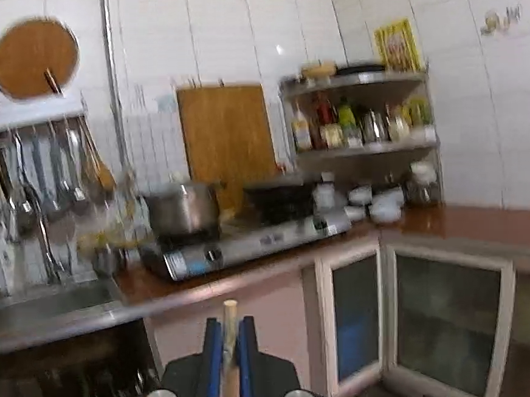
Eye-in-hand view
The pot located at 187,207 — how wide is it in reality? Use cm. Roughly is fine. Format: JSON -> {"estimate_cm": 24}
Tell me the distance between the camera and the pot located at 187,207. Use cm. Roughly is fine. Format: JSON -> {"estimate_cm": 121}
